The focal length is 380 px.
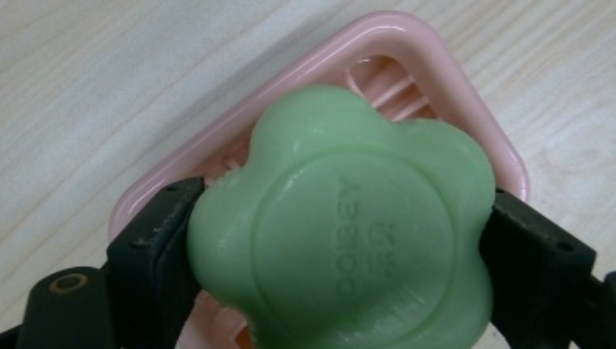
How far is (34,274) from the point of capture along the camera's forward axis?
145mm

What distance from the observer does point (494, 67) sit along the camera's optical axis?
0.497ft

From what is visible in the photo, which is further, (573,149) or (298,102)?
(573,149)

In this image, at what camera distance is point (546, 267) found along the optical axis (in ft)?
0.226

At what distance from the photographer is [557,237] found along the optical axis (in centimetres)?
7.1

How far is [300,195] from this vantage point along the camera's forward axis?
7.0cm

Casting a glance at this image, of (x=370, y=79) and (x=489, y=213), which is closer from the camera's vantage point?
(x=489, y=213)

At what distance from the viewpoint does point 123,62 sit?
0.463 ft

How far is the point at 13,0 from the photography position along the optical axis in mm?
137

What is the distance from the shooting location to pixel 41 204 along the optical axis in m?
0.143

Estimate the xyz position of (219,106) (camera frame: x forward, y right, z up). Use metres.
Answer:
(0.145, -0.034, 0.026)

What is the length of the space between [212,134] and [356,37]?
0.174ft

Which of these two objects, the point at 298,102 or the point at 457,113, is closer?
the point at 298,102

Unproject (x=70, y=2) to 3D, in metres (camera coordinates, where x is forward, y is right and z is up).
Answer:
(0.138, -0.088, 0.064)

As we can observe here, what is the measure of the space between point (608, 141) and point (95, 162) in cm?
20.4

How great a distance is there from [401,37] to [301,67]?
0.032 m

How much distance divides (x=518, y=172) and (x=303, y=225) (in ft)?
0.281
